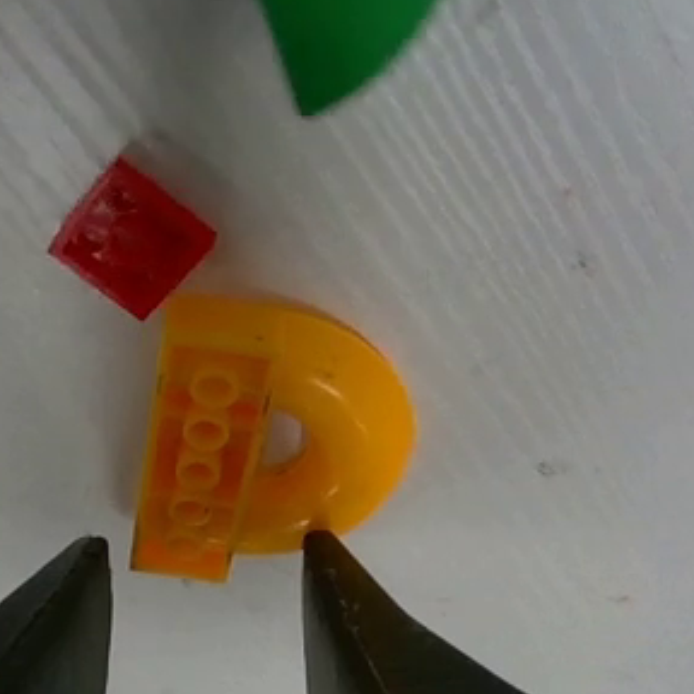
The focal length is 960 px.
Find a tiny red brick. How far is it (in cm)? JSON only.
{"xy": [133, 242], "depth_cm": 12.7}
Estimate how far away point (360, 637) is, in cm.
9.8
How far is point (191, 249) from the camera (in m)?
0.126
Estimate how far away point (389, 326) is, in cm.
13.3
